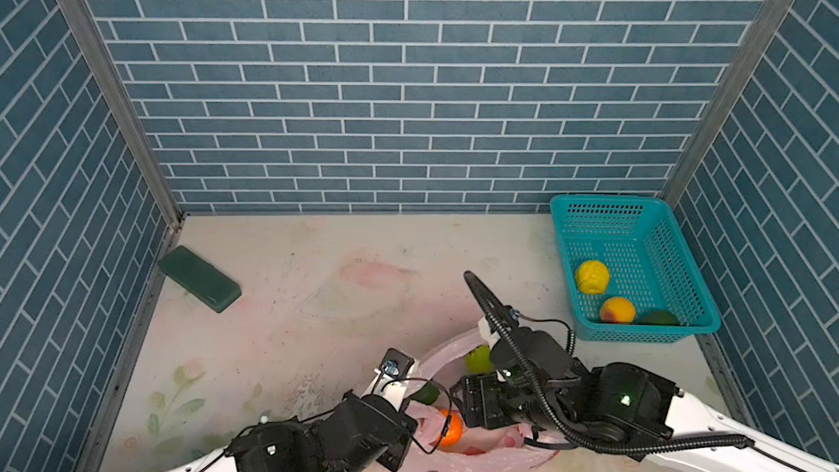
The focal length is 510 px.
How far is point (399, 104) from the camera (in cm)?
105.1
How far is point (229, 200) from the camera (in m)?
1.25
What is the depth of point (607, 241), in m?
1.20
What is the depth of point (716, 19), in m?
0.92
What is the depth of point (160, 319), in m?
1.08
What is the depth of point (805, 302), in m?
0.83
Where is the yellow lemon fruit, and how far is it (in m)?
(593, 275), 1.054 m
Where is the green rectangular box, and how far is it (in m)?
(215, 289), 1.101 m
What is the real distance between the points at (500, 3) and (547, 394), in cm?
69.4
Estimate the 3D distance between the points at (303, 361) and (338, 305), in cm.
14.8
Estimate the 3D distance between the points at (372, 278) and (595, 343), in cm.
47.8
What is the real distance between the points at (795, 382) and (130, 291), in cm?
127.3
